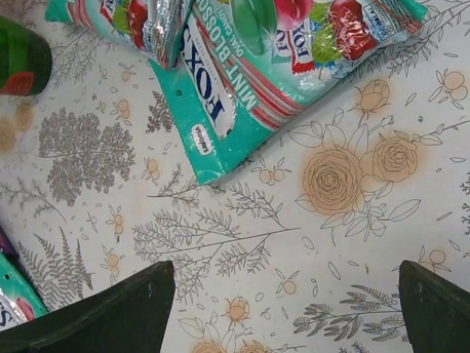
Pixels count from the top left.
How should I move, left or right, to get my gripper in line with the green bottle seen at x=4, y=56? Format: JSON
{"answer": "left"}
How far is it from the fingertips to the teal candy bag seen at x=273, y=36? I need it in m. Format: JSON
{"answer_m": 0.152}
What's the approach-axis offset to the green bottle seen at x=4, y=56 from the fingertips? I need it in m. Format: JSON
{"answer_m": 0.240}
